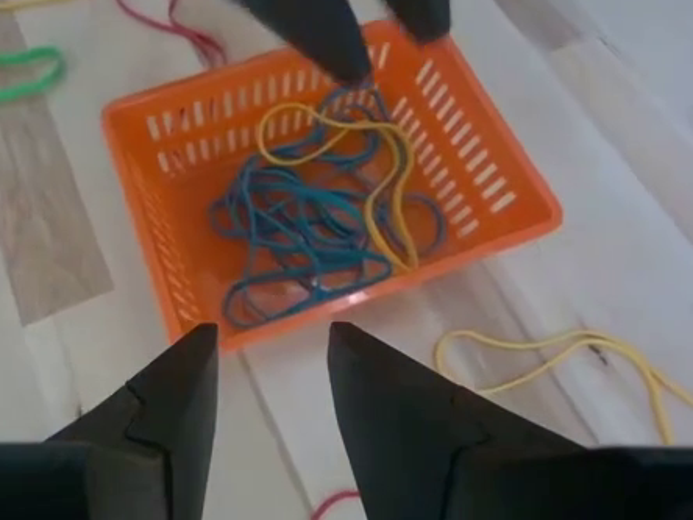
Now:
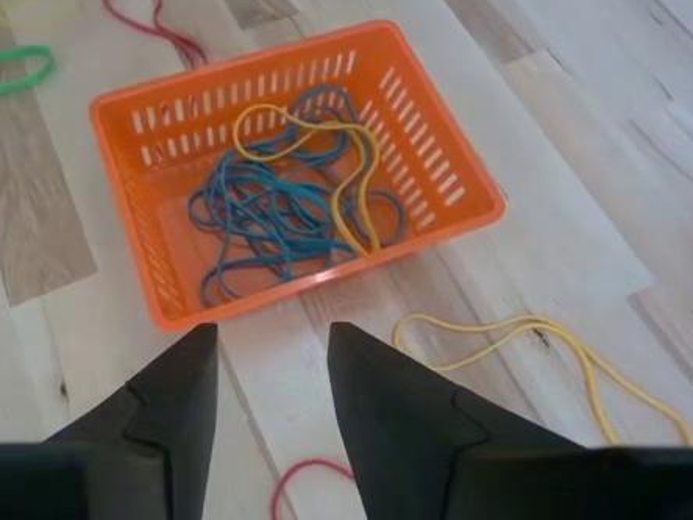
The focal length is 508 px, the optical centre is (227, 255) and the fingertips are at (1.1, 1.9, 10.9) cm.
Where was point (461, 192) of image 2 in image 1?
[510, 198]
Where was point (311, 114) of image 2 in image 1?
[340, 114]
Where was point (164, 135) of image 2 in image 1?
[182, 140]
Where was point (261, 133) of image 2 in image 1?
[286, 135]
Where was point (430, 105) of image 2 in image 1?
[473, 101]
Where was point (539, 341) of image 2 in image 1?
[596, 358]
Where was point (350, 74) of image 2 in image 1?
[382, 69]
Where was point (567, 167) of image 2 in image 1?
[624, 166]
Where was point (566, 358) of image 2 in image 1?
[628, 377]
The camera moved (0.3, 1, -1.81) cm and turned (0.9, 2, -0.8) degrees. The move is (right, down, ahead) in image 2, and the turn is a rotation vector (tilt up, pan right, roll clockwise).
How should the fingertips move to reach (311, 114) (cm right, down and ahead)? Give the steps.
Same point in image 1: (340, 114)
Lens distortion: small
With the camera's turn undone = (340, 114) rotated by (-0.9, -2, 0.8) degrees = (323, 125)
Parallax in x = 323 - 311 = 12 px
Pixels from centre = 323 - 227 = 96 px
Depth = (focal length * move right - pixels from centre * move ahead) / parallax = (508 * 0.3 - 96 * (-1.81)) / 12 = (152.4 - (-173.76)) / 12 = 326.16 / 12 = 27.2 cm
Right of the camera = (x - centre x) * depth / focal length = (311 - 227) * 27.2 / 508 = 4.5 cm
Down from the camera = (y - centre y) * depth / focal length = (114 - 255) * 27.2 / 508 = -7.5 cm
From the fingertips = (right, down, depth) - fingertips = (4.5, -7.5, 27.2) - (1.1, 1.9, 10.9) = (3.4, -9.4, 16.3) cm
Between the fingers? no
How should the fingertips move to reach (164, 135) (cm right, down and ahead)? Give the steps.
Same point in image 1: (182, 140)
Lens distortion: small
With the camera's turn undone = (182, 140) rotated by (-0.9, -2, 0.8) degrees = (166, 147)
Parallax in y = 147 - 135 = 12 px
Pixels from centre = 147 - 255 = -108 px
Depth = (focal length * move down - pixels from centre * move ahead) / parallax = (508 * 1 - (-108) * (-1.81)) / 12 = (508 - 195.48) / 12 = 312.52 / 12 = 26.0 cm
Right of the camera = (x - centre x) * depth / focal length = (164 - 227) * 26.0 / 508 = -3.2 cm
Down from the camera = (y - centre y) * depth / focal length = (135 - 255) * 26.0 / 508 = -6.1 cm
From the fingertips = (right, down, depth) - fingertips = (-3.2, -6.1, 26.0) - (1.1, 1.9, 10.9) = (-4.3, -8.0, 15.1) cm
Between the fingers? no
